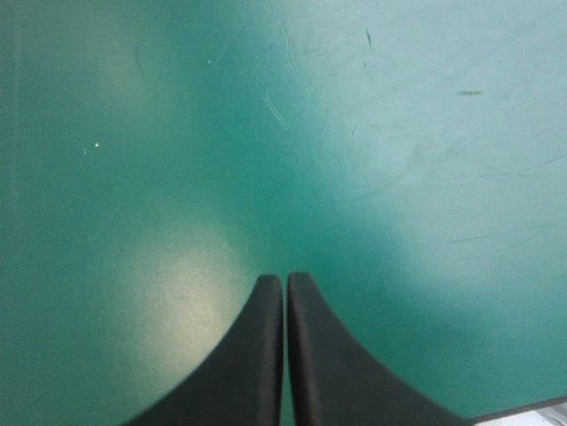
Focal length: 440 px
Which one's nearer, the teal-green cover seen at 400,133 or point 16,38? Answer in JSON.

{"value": "teal-green cover seen at 400,133"}

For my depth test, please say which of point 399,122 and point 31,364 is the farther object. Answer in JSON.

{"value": "point 31,364"}

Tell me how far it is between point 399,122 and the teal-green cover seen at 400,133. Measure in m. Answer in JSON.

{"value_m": 0.005}

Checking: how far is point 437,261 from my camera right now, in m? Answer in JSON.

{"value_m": 0.176}

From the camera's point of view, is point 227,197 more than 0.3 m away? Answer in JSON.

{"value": false}

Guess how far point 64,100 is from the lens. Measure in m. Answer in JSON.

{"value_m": 0.218}

